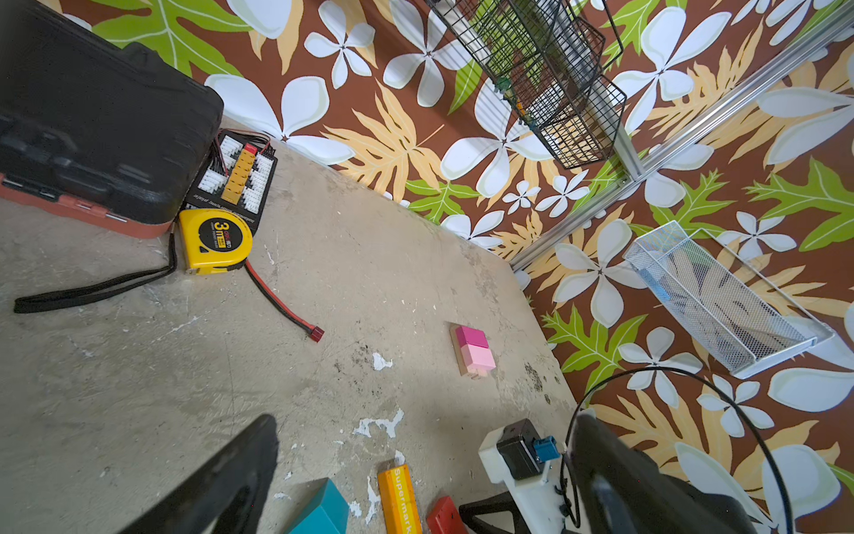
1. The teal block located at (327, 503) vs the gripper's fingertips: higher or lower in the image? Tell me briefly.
In the image, the teal block located at (327, 503) appears lower than the gripper's fingertips.
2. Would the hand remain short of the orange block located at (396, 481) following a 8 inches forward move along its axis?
no
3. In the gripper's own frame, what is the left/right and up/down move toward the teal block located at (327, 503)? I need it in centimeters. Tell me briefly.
Move 7.3 centimeters to the left and 16.7 centimeters down.
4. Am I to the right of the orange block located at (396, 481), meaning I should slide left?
yes
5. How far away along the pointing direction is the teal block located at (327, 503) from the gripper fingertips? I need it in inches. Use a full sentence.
Only counting the approach direction, the teal block located at (327, 503) is forward of the fingertip plane by 2.6 inches.
